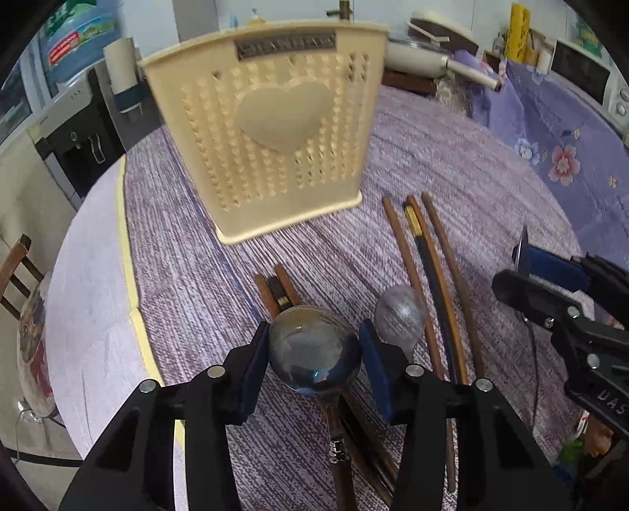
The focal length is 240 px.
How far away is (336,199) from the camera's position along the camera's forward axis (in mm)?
200

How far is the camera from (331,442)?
0.105m

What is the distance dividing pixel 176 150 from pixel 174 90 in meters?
0.270

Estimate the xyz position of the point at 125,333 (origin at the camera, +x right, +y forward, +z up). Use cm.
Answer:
(-15.5, 14.6, -5.7)

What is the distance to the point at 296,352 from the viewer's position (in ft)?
0.325

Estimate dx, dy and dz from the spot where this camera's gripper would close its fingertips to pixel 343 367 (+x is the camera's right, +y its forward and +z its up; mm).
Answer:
(13, -31, -11)

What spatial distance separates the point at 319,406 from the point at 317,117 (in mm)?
172

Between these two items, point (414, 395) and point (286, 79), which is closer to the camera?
point (414, 395)

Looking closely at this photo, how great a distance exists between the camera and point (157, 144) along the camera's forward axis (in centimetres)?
31.6

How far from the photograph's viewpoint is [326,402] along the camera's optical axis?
0.119 meters

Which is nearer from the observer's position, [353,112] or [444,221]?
[353,112]

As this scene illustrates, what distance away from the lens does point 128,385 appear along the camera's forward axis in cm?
12.3

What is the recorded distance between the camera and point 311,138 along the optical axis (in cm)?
14.2

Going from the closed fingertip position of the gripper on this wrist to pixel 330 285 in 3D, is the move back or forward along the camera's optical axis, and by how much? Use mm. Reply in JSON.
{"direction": "forward", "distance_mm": 38}

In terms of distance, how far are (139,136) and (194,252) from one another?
2.338ft

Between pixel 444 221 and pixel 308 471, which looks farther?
pixel 444 221

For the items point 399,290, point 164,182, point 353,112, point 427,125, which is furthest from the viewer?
point 427,125

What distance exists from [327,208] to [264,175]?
0.069 meters

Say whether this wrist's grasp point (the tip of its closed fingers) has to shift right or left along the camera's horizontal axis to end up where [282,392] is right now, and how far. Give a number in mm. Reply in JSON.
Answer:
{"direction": "left", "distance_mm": 20}

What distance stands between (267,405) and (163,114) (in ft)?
0.577

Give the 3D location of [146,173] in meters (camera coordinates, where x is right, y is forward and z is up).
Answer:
(-0.244, 0.266, 0.131)

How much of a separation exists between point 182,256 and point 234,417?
16.2 cm

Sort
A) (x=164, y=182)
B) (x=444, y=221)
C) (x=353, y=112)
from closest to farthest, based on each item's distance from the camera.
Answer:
(x=353, y=112) < (x=444, y=221) < (x=164, y=182)

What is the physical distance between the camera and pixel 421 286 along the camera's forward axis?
165 millimetres

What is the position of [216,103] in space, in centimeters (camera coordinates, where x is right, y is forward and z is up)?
(-5.1, 9.7, 8.3)

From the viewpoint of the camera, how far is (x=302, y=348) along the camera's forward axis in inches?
3.92

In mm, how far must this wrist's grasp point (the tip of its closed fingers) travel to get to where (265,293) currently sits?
50
